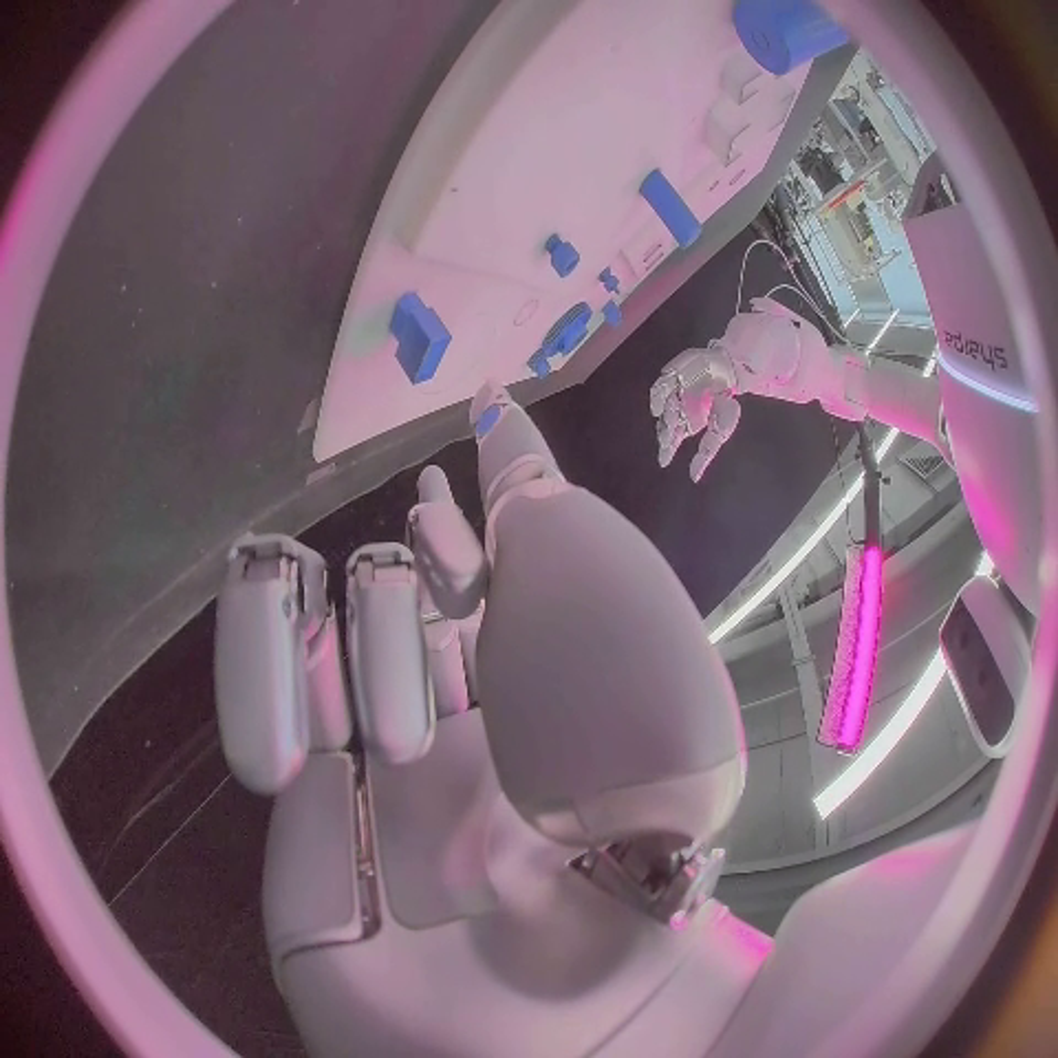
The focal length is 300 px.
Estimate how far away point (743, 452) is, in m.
1.093
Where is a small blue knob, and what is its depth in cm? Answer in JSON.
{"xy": [563, 254], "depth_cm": 11.5}
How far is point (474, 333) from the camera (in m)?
0.177
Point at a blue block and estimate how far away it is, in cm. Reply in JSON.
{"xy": [419, 336], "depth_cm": 10.2}
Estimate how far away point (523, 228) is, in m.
0.103
